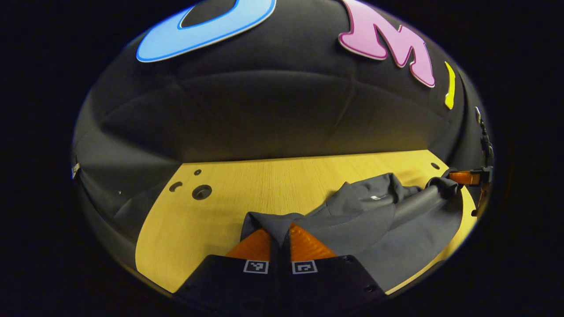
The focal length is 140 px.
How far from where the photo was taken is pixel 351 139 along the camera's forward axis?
0.35 m

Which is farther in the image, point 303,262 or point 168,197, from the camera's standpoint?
point 168,197

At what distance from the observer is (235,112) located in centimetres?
25.0

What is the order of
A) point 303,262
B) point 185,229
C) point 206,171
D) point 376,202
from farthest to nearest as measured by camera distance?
point 206,171, point 376,202, point 185,229, point 303,262

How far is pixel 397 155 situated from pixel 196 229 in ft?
2.19

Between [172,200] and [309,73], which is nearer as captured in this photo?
[309,73]

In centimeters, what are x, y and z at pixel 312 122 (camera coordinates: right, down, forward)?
(6.6, -9.8, 29.1)

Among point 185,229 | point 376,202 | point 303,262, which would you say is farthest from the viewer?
point 376,202

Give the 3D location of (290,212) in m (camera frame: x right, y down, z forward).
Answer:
(0.016, 0.111, 0.254)

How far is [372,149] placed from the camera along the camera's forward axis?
39.8cm

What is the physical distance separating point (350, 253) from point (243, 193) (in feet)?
0.83

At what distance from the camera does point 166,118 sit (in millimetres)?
219

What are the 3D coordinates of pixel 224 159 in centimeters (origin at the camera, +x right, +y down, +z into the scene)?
(-16.0, -0.8, 37.5)

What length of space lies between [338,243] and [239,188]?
24.1 centimetres

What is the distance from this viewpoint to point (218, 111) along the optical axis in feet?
0.79

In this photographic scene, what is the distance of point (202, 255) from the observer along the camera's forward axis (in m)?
0.16

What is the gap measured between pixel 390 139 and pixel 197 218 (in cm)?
58.6

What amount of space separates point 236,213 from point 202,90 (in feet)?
0.90

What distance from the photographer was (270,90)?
0.22m

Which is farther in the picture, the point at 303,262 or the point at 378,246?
the point at 378,246

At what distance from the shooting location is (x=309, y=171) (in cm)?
35.8

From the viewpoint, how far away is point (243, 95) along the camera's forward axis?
22.1 cm

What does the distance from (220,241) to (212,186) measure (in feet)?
0.54
